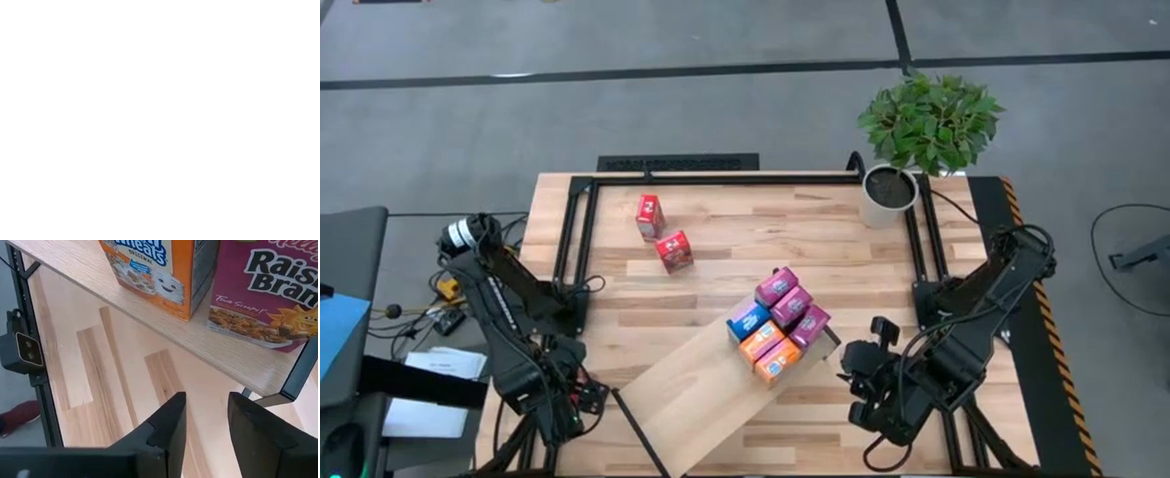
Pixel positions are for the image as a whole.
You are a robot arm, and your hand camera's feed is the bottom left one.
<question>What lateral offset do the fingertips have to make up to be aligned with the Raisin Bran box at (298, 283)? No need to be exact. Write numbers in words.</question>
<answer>Right by four centimetres.</answer>
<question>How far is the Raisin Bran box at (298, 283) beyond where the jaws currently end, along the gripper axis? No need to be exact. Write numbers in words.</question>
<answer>Two centimetres.</answer>
